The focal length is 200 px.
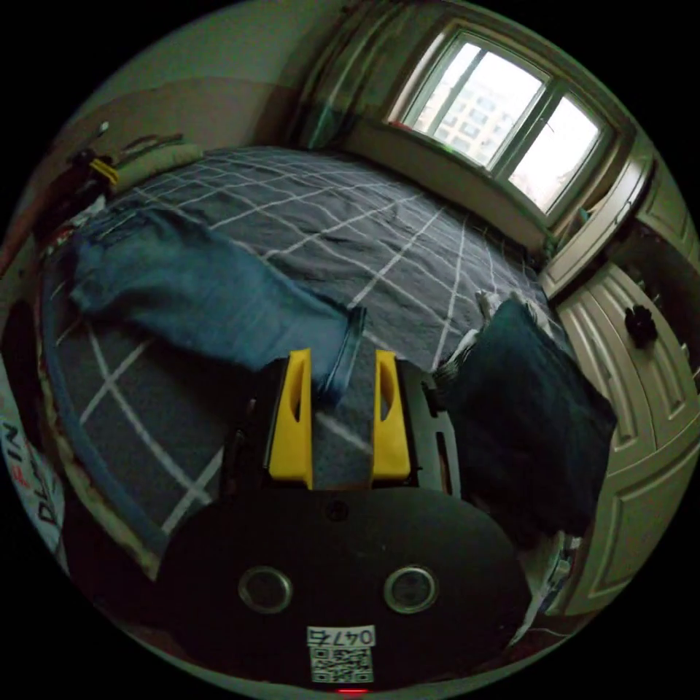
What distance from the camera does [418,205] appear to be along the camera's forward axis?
117.4 cm

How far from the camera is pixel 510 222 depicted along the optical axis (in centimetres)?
137.3

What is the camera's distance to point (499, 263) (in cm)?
115.2

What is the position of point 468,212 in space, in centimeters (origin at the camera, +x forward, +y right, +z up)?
(152.6, 113.4, 140.7)

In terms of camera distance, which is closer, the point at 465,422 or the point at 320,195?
the point at 465,422

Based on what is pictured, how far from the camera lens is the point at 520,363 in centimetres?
24.5

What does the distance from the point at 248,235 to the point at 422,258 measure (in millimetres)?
617

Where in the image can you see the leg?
[343, 343]

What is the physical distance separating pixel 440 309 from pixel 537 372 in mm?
372

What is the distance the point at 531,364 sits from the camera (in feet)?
0.819

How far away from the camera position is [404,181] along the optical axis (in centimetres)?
149.7

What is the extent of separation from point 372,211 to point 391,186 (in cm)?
76.1

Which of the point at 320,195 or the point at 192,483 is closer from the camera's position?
the point at 192,483

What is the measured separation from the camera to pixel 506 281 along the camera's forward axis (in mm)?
994

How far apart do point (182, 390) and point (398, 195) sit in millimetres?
1578

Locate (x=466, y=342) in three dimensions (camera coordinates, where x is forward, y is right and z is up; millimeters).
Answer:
(450, 274, 34)

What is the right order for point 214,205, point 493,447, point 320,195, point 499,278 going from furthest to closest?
point 499,278 → point 320,195 → point 214,205 → point 493,447

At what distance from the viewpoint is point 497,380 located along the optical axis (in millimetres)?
224
